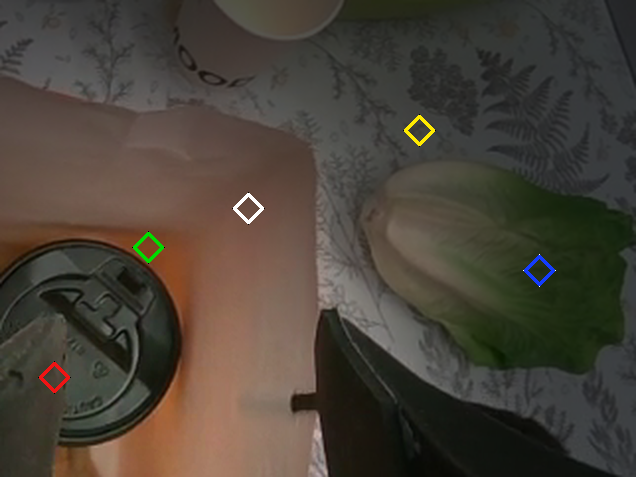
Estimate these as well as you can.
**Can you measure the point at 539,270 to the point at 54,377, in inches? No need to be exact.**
~16 in

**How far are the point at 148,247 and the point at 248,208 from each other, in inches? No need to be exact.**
I get 3 in.

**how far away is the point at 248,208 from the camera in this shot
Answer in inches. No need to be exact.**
Approximately 11 in.

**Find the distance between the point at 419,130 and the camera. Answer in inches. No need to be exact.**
23 in or so.

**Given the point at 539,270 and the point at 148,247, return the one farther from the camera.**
The point at 539,270 is further.

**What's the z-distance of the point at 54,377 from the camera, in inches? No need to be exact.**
About 5 in.

